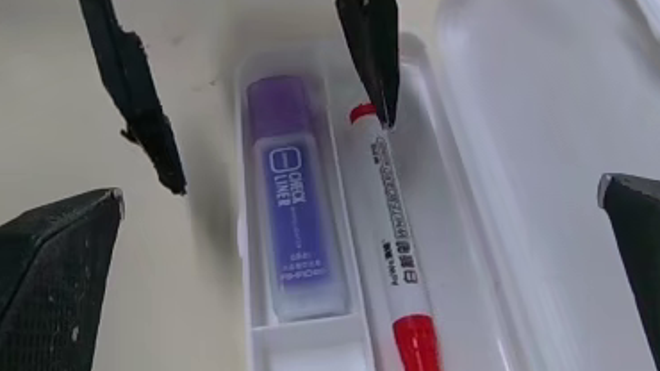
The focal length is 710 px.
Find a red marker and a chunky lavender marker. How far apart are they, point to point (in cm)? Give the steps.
Red marker: at (414, 329), depth ≈ 23.7 cm
Chunky lavender marker: at (307, 280), depth ≈ 25.3 cm
Gap across the image ≈ 3.8 cm
Depth gap = 25.3 - 23.7 = 1.6 cm
Distance = √(gap across the image² + depth gap²) = √(3.8² + 1.6²) = 4.1 cm
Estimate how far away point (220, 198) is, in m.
0.28
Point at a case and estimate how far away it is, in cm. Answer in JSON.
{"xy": [568, 79], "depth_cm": 22.9}
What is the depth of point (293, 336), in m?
0.24
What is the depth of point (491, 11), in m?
0.27
